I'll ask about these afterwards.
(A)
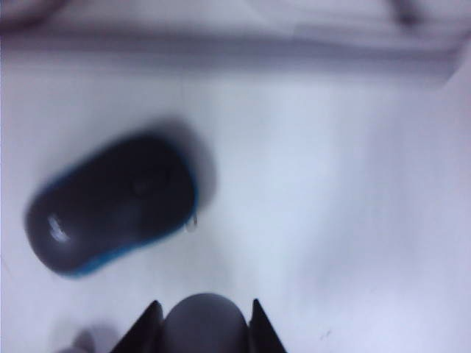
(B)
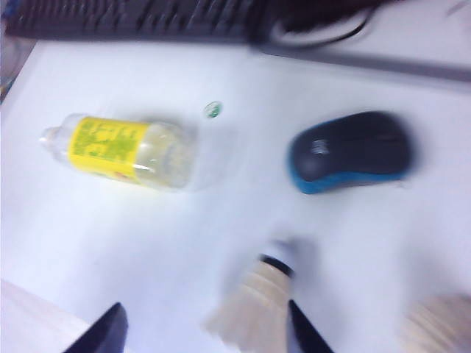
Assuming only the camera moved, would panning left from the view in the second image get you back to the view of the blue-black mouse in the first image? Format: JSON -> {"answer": "no"}
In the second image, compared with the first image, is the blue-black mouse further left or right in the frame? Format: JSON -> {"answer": "right"}
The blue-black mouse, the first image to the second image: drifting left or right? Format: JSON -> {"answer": "right"}
